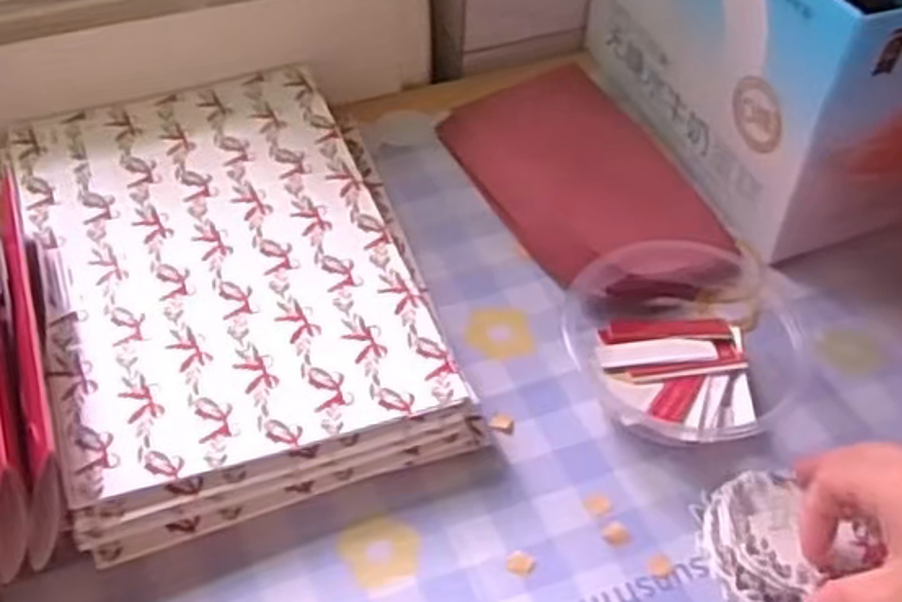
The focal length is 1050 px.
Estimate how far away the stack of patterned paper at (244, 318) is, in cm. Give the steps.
Endpoints: (157, 97), (287, 507)
Real size ≈ 22.1 cm
Apparent size = √((287 - 157)² + (507 - 97)²) = 430 px
Distance from the camera = focal length · real size / apparent size = 1050 · 22.1 / 430 = 54.0 cm
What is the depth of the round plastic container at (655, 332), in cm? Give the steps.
Endpoints: (563, 340), (802, 340)
Real size ≈ 11.8 cm
Apparent size = 802 - 563 = 239 px
Distance from the camera = focal length · real size / apparent size = 1050 · 11.8 / 239 = 51.8 cm
